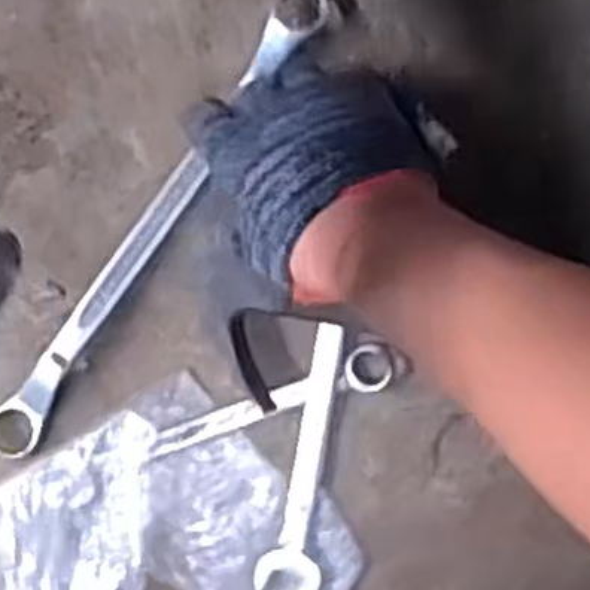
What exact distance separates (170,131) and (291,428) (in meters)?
0.186

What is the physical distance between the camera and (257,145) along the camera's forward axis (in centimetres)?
54.9

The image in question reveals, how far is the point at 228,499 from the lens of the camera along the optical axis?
65.0 centimetres

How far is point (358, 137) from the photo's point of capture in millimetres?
543

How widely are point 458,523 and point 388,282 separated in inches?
8.40

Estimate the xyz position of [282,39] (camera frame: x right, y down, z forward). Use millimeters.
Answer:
(-7, -144, 629)

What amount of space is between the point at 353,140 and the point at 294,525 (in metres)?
0.231

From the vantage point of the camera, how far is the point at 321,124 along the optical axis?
544 millimetres

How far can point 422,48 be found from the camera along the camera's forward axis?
0.641 metres

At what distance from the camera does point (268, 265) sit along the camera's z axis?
556 millimetres

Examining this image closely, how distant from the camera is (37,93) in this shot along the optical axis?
2.159 ft

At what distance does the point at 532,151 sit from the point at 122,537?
0.322 meters

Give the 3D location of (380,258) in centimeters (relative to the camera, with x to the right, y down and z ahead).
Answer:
(3.7, -1.6, 48.9)

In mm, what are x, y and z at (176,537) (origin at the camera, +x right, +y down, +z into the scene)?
(-69, 141, 653)

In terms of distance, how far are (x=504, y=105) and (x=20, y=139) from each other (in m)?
0.282

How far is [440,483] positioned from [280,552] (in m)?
0.099

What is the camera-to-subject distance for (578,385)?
383mm

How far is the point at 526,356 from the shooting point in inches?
15.93
